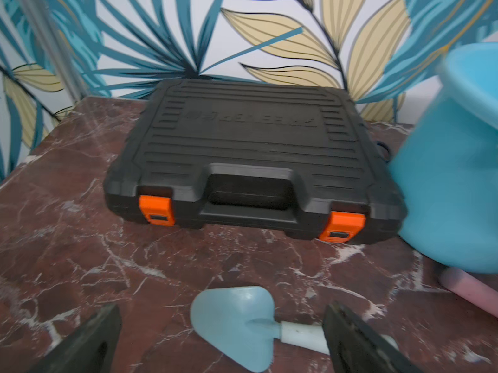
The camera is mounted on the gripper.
Prompt: If I add a logo on one half, which half makes it overlap the part of the blue bucket at pixel column 450, row 184, left or right?
Response: right

Prompt: Suppose the image is mirrored across its vertical midline. Is the blue bucket at pixel column 450, row 184 then left or right of centre?
Response: left

